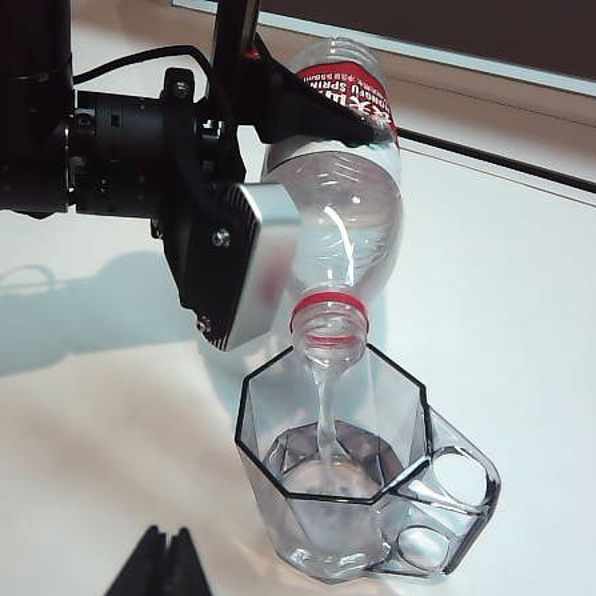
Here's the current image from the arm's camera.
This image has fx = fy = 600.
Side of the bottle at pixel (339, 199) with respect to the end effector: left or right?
Right.
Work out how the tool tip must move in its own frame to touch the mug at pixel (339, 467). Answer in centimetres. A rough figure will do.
Right 7 centimetres; down 16 centimetres; forward 18 centimetres.
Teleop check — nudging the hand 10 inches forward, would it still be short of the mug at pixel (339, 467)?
No.
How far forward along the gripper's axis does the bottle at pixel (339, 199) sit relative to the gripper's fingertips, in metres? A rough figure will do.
0.20 metres.
